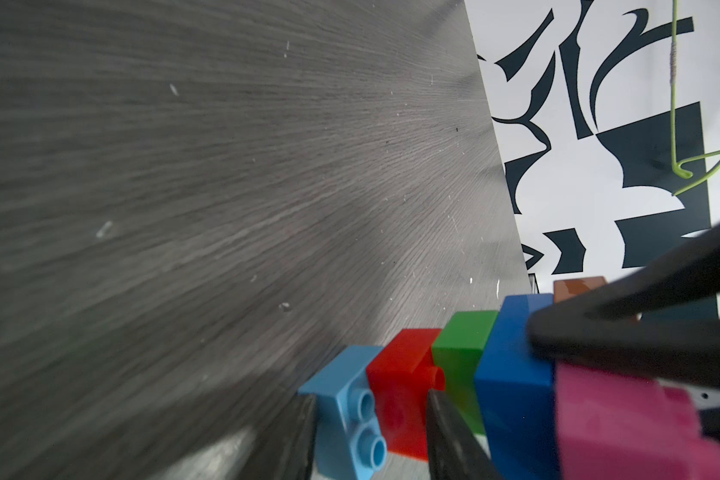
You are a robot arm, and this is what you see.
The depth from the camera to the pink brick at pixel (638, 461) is 5 cm.
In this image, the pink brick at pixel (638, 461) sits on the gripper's right.
